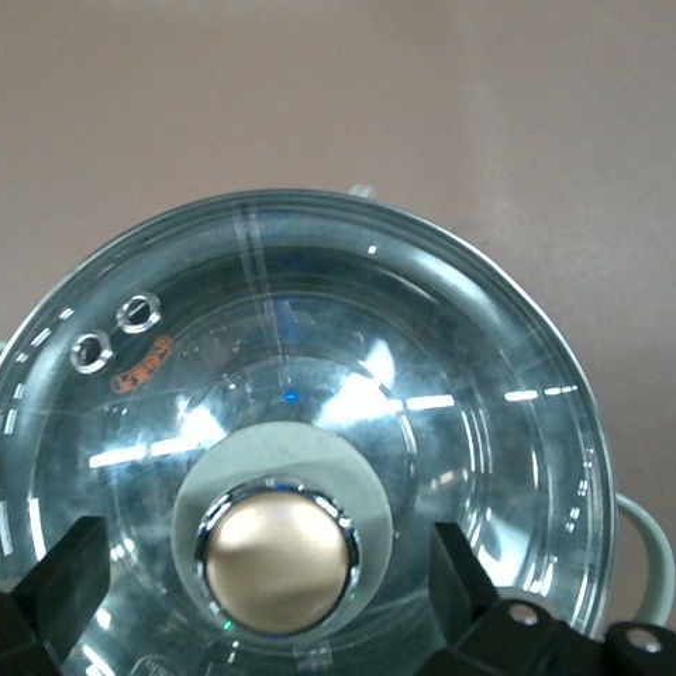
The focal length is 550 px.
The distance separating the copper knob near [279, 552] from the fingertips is 1.1 in.
